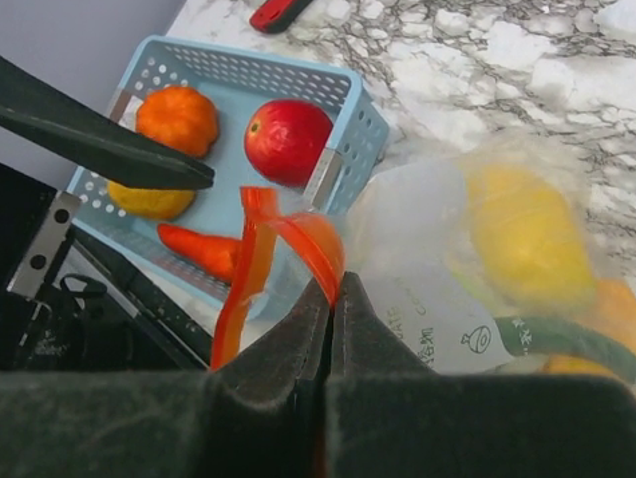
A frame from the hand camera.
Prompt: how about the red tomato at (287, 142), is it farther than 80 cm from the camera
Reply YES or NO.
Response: NO

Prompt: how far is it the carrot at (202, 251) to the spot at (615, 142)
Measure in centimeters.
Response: Approximately 35.7 cm

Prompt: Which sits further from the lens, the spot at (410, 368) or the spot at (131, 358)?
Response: The spot at (131, 358)

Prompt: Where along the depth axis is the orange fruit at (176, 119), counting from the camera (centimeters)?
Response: Approximately 53.4 cm

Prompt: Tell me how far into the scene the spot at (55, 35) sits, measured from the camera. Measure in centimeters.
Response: Approximately 65.9 cm

